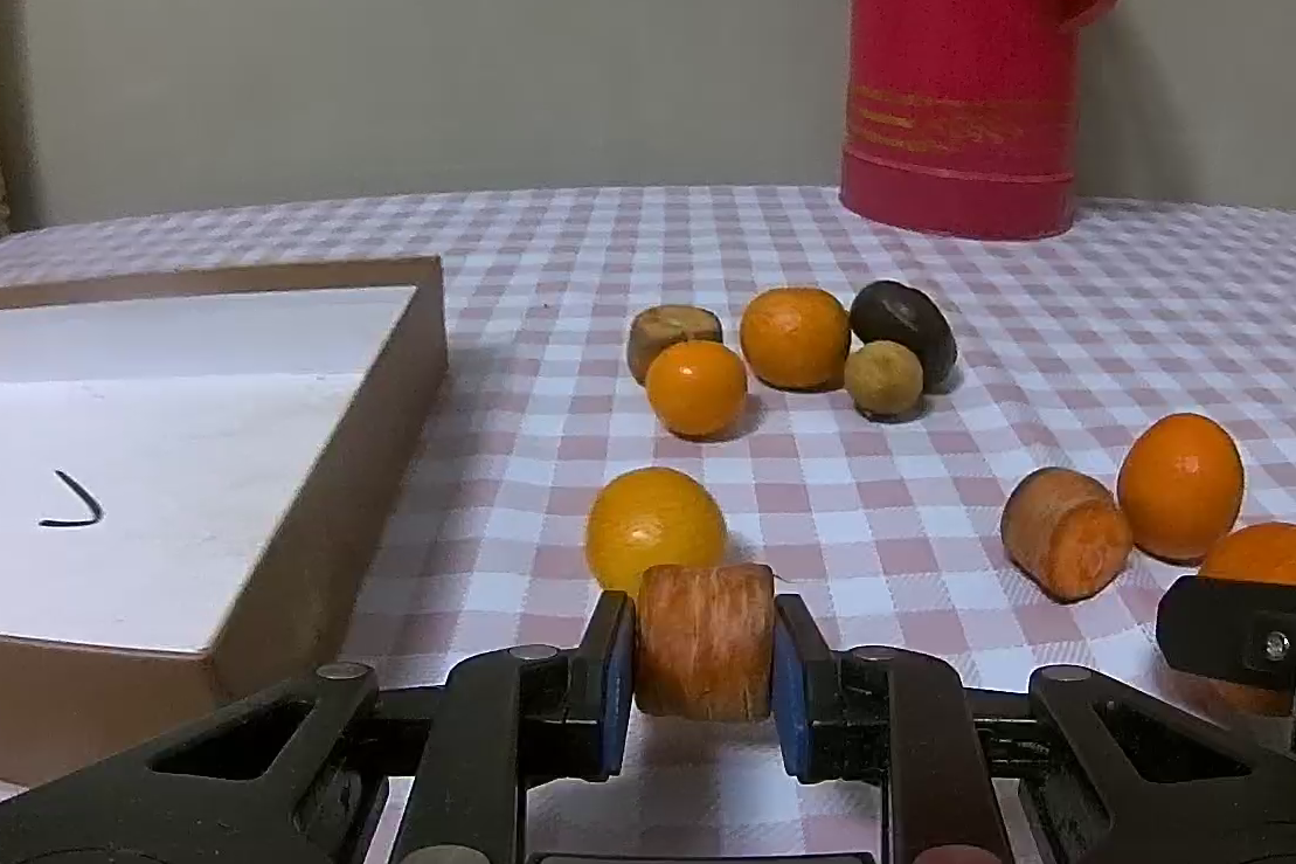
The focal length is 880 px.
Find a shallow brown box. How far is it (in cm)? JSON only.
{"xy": [237, 416], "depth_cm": 27.9}
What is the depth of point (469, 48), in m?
0.563
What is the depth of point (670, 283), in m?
0.403
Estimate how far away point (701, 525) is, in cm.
19.2
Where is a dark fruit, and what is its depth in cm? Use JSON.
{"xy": [887, 311], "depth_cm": 28.9}
